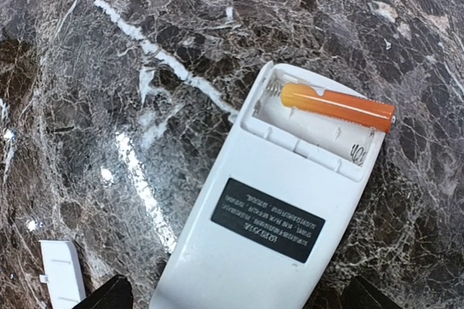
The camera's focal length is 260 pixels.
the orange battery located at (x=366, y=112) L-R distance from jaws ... 0.043 meters to the right
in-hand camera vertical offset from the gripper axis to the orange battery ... 0.067 meters up
